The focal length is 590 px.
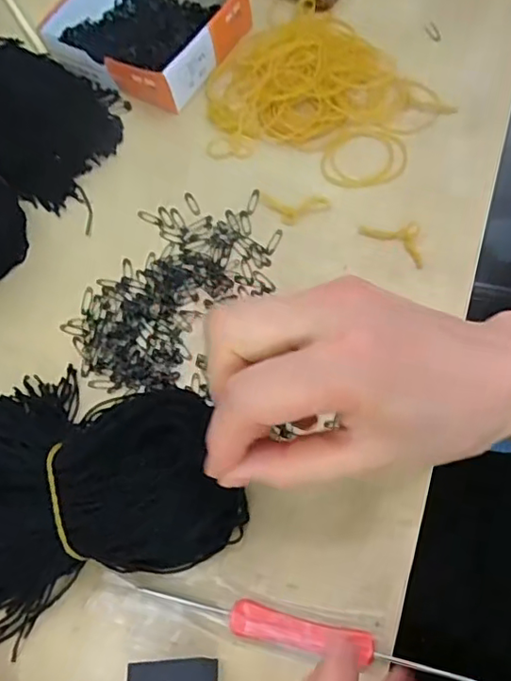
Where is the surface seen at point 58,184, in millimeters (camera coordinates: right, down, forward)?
(-123, -95, 422)

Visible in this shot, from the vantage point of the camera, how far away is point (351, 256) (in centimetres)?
35.1

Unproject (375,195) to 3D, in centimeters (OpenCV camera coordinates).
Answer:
(7.6, -8.5, 37.1)

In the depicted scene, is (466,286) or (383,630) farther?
(466,286)

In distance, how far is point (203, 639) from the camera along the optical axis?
0.252 m

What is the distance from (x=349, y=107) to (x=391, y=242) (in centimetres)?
11.1

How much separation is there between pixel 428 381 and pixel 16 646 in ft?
0.739

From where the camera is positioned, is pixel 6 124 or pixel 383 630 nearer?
pixel 383 630

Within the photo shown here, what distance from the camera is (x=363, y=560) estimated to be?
26.1cm

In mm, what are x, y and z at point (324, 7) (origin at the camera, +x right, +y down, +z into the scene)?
(55, -237, 472)

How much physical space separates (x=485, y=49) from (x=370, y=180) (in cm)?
14.9

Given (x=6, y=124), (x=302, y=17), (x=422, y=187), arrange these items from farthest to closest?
(x=302, y=17) > (x=6, y=124) > (x=422, y=187)

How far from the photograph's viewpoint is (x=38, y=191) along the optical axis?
0.420m

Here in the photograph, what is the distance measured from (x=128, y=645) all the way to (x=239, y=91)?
1.182ft

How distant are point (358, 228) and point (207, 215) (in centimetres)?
9.5

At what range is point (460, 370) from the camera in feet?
0.681

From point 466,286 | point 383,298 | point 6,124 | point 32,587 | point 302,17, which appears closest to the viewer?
point 383,298

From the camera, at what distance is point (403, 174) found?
377 millimetres

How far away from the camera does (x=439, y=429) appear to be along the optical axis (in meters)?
0.202

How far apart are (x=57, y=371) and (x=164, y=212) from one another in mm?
121

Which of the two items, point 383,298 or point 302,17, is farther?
point 302,17

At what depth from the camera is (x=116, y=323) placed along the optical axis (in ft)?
1.171

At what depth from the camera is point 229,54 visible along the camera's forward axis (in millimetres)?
454
